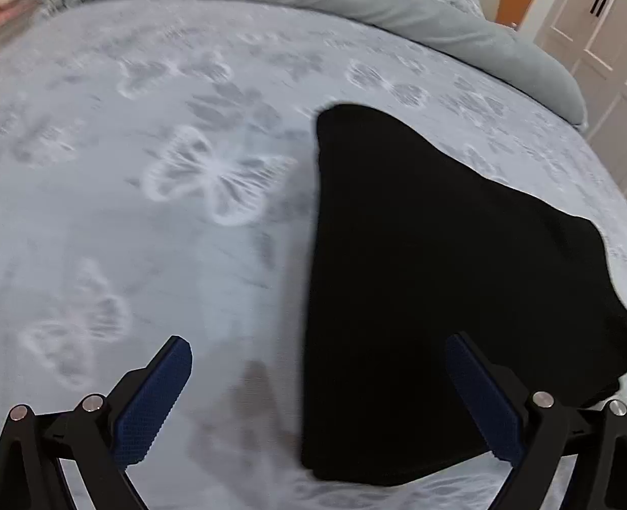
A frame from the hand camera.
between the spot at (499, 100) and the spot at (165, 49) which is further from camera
spot at (499, 100)
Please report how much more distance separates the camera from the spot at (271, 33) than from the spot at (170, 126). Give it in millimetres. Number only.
189
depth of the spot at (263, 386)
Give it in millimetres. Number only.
151
